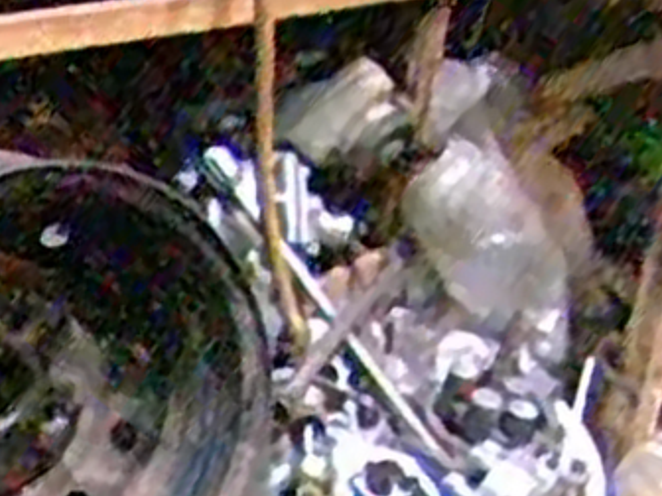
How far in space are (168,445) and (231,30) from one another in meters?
0.325

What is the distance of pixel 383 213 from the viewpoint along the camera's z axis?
4.382ft

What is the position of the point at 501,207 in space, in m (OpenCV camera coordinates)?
(0.153, -0.036, 1.339)

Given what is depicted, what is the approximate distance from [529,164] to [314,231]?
19.9cm

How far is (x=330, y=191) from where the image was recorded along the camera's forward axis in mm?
1325

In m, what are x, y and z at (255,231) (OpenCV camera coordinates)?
(-0.065, -0.014, 1.228)

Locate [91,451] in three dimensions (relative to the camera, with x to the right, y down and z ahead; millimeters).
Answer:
(-184, 157, 1093)

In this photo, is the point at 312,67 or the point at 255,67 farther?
the point at 312,67

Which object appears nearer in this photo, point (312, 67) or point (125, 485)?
point (125, 485)

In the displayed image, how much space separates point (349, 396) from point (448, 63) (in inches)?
12.02

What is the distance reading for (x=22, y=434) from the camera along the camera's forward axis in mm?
1076

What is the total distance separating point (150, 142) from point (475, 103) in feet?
0.980

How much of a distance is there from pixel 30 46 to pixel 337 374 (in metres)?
0.380

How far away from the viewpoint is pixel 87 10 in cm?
107.9

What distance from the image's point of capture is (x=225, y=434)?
1.113 metres

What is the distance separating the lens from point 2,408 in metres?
1.067

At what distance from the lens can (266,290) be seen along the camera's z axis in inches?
47.34

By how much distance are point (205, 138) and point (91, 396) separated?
9.96 inches

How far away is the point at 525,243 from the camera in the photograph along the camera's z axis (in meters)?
1.339

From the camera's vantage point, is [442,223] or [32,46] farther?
[442,223]

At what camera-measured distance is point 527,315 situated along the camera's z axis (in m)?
1.345
